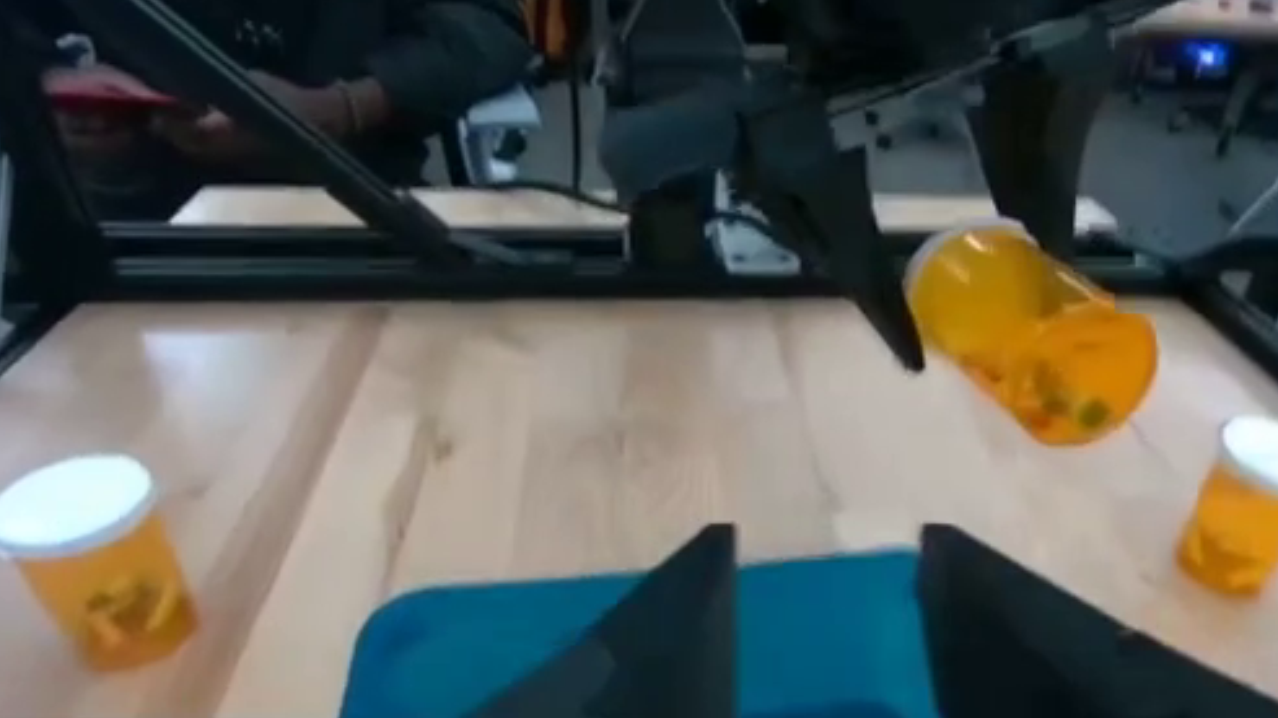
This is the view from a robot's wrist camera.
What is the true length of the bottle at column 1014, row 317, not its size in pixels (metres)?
I'd say 0.08 m.

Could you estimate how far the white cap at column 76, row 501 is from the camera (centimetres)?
I'd estimate 27 cm.

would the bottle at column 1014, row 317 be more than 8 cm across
No.

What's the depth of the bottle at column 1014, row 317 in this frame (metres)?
The bottle at column 1014, row 317 sits about 0.22 m away.

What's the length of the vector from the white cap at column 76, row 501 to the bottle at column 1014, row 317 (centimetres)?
About 30 cm.

